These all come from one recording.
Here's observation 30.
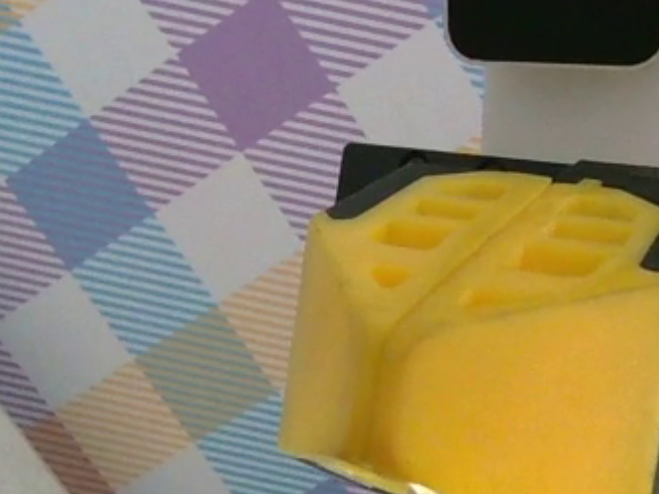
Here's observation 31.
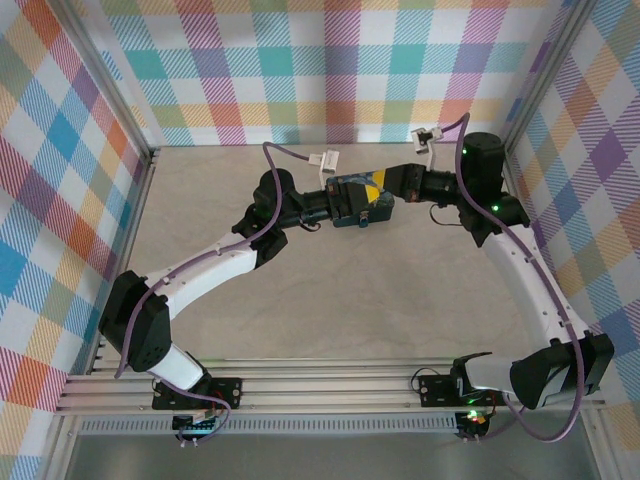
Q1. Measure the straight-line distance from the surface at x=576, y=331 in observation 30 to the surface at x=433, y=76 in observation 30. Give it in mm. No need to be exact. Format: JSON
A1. {"value_mm": 536}

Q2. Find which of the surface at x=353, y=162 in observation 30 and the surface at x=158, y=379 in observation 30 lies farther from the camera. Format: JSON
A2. {"value": "surface at x=158, y=379 in observation 30"}

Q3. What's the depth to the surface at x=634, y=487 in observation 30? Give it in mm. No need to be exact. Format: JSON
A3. {"value_mm": 83}

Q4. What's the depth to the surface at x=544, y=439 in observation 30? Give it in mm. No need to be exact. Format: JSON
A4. {"value_mm": 79}

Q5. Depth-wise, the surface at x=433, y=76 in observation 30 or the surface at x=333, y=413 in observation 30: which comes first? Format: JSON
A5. {"value": "surface at x=333, y=413 in observation 30"}

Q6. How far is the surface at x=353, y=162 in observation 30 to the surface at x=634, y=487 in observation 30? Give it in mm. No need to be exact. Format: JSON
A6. {"value_mm": 95}

